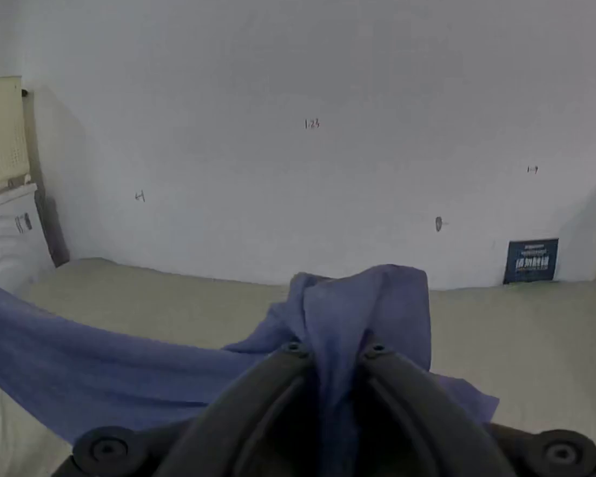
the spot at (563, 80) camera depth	527 millimeters
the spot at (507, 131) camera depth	635 millimeters
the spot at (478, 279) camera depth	808 millimeters
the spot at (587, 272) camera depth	700 millimeters
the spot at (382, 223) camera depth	818 millimeters
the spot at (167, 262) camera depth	1072 millimeters
